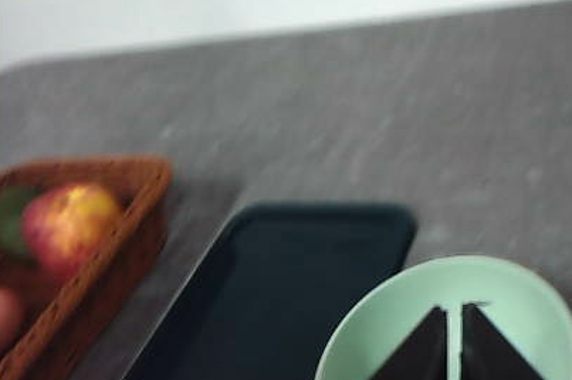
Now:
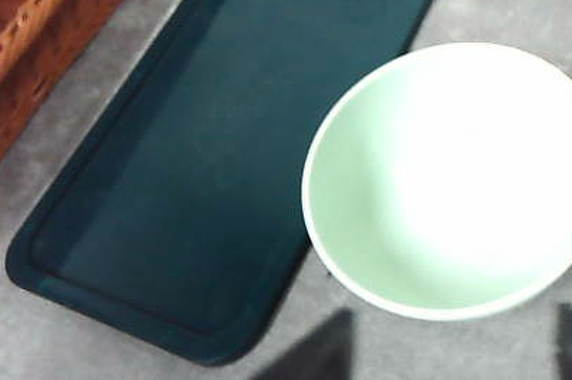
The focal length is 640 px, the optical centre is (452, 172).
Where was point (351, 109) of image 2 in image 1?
[353, 330]
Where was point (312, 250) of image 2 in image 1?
out of view
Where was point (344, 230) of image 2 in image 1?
out of view
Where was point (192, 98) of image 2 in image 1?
[209, 349]
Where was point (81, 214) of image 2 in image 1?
out of view
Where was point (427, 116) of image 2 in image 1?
hidden
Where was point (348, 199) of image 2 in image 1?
out of view
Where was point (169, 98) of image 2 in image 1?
[188, 352]
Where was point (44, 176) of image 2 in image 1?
out of view
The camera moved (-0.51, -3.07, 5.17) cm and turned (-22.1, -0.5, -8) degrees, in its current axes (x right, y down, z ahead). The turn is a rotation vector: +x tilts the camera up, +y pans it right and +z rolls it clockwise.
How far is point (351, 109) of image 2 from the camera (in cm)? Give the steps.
In image 1: (353, 330)
Lens distortion: small
Without the rotation = (353, 330) rotated by (22.1, 0.5, 8) degrees = (357, 65)
Disparity in y = 65 − 109 = -44 px
Pixels from centre = 65 − 172 = -107 px
Depth = (focal length × move down − pixels from centre × move ahead) ÷ disparity = (640 × (-3.07) − (-107) × 5.17) ÷ (-44) = (-1964.8 − (-553.19)) ÷ (-44) = -1411.61 ÷ (-44) = 32.1 cm
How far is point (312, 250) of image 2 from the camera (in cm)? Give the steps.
In image 1: out of view, so can't triangulate
Estimated depth ≈ 33.7 cm
